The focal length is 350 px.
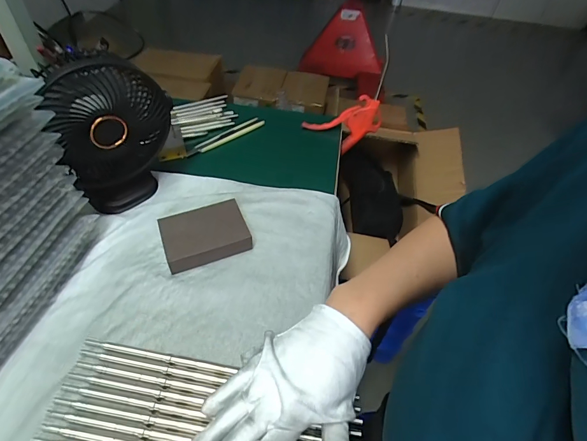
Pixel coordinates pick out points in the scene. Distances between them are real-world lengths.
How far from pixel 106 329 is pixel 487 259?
35.6 centimetres

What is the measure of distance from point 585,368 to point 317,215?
1.120ft

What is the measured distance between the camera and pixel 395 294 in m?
0.324

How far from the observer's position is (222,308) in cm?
37.5

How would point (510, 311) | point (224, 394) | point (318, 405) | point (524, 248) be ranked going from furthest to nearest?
point (224, 394), point (318, 405), point (524, 248), point (510, 311)

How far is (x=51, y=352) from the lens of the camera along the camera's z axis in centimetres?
34.5

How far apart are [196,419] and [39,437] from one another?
0.129m

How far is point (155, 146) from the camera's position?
0.451 metres

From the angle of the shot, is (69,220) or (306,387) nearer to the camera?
(306,387)

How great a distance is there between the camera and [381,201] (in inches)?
30.06

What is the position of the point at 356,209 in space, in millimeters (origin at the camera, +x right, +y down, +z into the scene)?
(133, -22, 750)

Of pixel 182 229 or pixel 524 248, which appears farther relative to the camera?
pixel 182 229

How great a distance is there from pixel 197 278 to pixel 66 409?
0.160 metres

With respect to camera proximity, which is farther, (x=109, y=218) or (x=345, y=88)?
(x=345, y=88)

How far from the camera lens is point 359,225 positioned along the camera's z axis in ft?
2.474

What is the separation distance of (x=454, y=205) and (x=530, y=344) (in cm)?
20.0

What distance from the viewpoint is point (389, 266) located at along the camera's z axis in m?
0.348

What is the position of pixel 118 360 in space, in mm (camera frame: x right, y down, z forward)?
(-165, 132, 335)

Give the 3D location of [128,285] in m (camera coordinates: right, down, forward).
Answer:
(-0.180, 0.072, 0.389)

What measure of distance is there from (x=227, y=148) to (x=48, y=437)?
422 mm

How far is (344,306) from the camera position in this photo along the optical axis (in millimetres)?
311

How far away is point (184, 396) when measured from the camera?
313mm

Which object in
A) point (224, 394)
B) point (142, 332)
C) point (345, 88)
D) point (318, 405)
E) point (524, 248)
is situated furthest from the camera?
point (345, 88)
